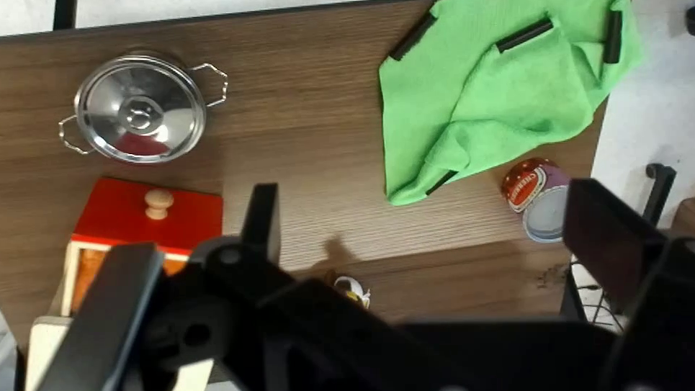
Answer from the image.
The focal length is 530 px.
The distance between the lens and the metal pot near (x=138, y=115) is 43.9 cm.
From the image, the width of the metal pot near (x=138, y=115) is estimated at 10.5 cm.
